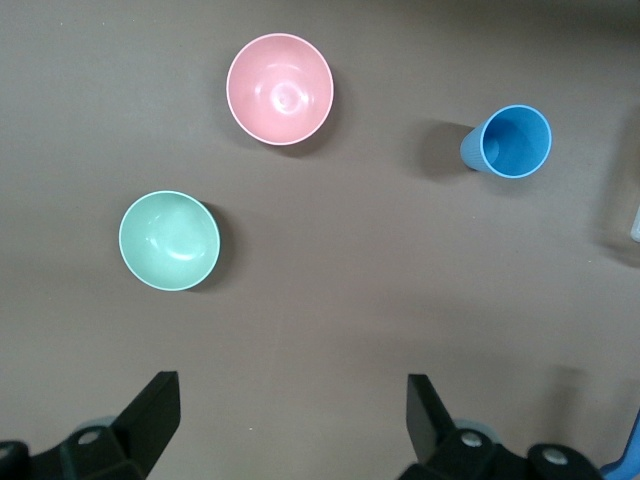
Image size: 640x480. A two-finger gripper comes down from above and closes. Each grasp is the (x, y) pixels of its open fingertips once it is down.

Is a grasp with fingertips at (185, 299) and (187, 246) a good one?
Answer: Yes

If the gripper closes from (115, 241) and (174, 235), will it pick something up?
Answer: Yes

